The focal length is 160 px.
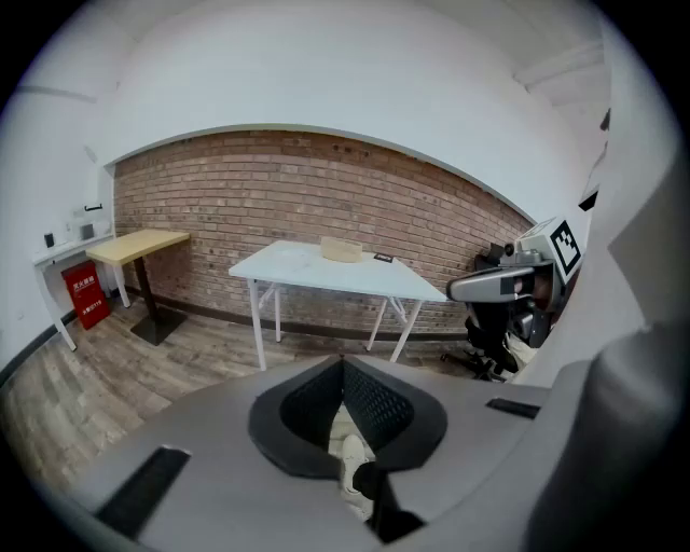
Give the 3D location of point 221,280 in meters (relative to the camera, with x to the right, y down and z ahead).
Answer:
(-0.961, 0.034, 1.102)

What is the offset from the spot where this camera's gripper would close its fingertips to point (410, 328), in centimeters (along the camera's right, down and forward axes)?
(31.9, 20.4, 64.5)

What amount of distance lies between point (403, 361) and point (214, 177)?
2.005m

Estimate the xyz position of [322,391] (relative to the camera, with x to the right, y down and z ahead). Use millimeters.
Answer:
(-12, 63, 78)

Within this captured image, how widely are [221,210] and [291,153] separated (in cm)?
60.9

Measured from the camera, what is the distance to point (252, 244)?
40.45 inches

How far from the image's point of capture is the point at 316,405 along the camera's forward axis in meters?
0.072

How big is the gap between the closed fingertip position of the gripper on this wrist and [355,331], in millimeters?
1344

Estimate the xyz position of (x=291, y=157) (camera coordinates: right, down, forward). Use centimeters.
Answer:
(-32.7, -73.9, 85.6)

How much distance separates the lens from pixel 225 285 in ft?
3.667

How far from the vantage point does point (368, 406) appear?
0.238 feet

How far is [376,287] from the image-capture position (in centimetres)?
56.0

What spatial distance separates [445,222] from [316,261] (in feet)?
3.326

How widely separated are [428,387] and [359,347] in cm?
139.3

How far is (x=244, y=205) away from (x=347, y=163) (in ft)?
2.374

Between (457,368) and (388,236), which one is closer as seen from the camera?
(388,236)

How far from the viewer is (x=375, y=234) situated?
1.076 m

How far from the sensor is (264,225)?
0.993m

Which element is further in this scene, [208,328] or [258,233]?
[208,328]

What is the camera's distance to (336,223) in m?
1.031

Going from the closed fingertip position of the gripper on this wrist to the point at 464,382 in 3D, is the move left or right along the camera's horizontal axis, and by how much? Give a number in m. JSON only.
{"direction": "right", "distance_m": 0.045}

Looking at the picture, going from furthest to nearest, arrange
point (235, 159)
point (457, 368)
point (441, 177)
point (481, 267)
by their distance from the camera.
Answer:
point (457, 368) → point (481, 267) → point (441, 177) → point (235, 159)

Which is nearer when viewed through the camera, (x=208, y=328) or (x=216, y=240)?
(x=216, y=240)

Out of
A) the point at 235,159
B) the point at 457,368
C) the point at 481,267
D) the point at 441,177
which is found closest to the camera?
the point at 235,159

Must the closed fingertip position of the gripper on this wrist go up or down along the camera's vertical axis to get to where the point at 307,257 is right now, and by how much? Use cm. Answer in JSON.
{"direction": "up", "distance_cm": 14.5}

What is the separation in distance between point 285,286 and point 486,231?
5.724 ft

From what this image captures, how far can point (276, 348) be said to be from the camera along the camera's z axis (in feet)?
3.703
